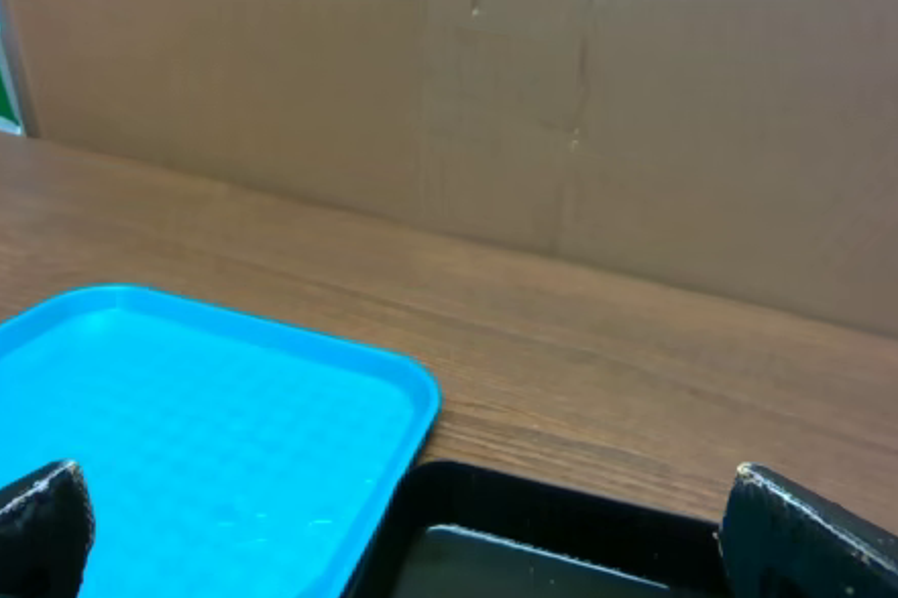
Input: Where does the tray at pixel <239, 424> sit, left or right, with respect to the gripper?
[A] right [B] left
Output: B
Input: Estimate depth: the tray at pixel <239, 424>.
[A] 395 millimeters [B] 766 millimeters
Output: A
